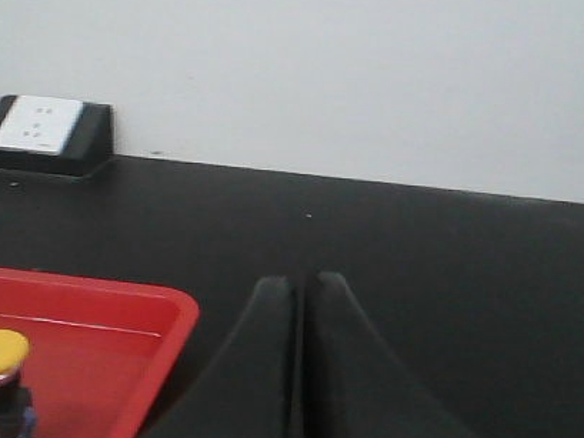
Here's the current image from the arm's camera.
- Find the real distance, not the image one, between the spot at (x=97, y=186) and the spot at (x=471, y=197). (Unit: centimeters) Digits only.
= 44.5
- Which object, the spot at (x=407, y=383) or the spot at (x=37, y=204), has more distance to the camera?
= spot at (x=37, y=204)
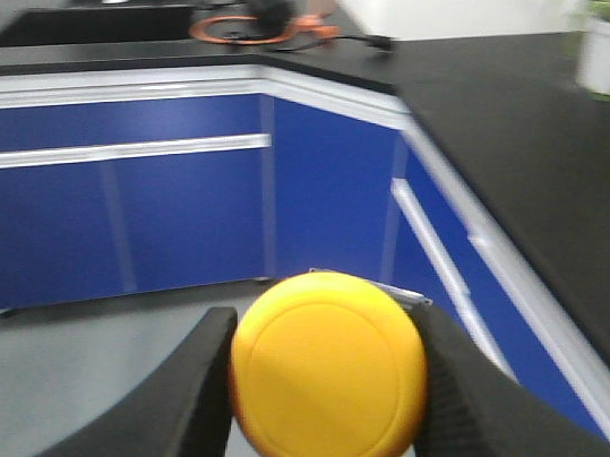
- Find the real distance, not the image one, between the spot at (x=256, y=269) and the spot at (x=51, y=5). (Unit: centimeters) Digits only.
= 90.7
- Which object, the spot at (x=507, y=301) or the spot at (x=346, y=103), has more distance to the camera?
= spot at (x=346, y=103)
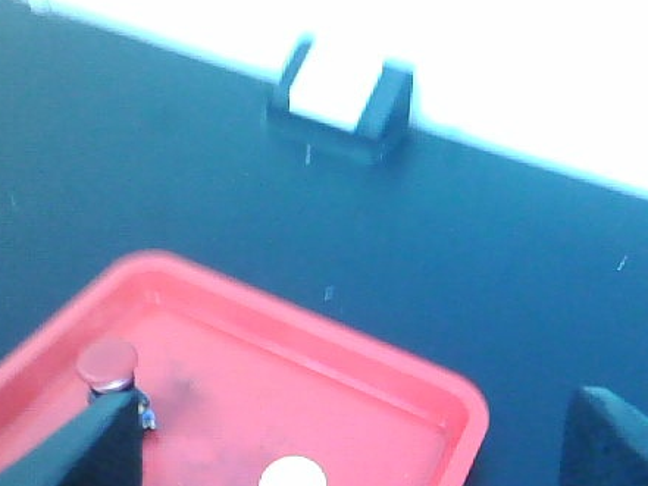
- Find the real distance, not the image one, between the spot at (x=105, y=403) and the spot at (x=512, y=313). (Unit: centimeters) Digits only.
= 55.6
- Which object, the spot at (x=447, y=370) or the spot at (x=105, y=403), has more distance to the camera?
= spot at (x=447, y=370)
